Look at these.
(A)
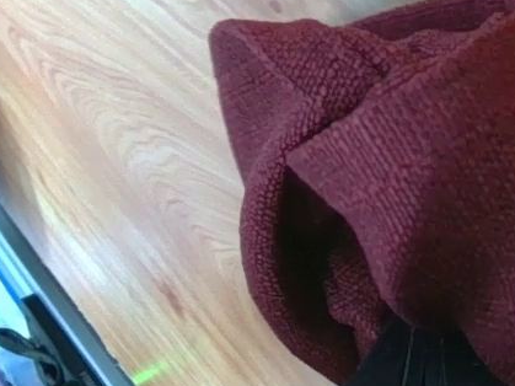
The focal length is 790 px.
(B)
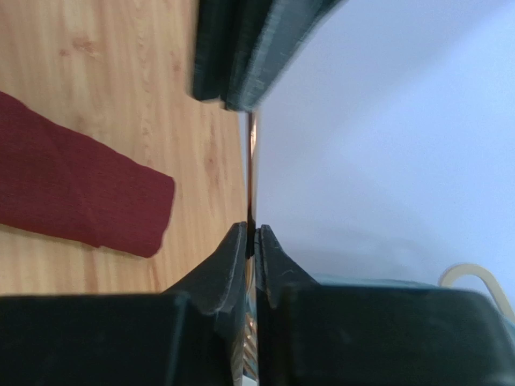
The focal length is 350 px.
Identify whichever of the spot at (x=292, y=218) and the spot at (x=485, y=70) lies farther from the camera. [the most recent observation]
spot at (x=292, y=218)

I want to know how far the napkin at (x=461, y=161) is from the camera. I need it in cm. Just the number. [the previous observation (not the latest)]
9.9

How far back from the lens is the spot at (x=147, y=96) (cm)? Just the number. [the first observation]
25.9

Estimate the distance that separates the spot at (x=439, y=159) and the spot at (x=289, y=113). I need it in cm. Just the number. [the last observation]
27.5

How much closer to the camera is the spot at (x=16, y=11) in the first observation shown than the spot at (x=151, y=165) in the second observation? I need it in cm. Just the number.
8.2

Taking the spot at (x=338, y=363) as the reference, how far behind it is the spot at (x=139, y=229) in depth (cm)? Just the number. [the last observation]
32.0

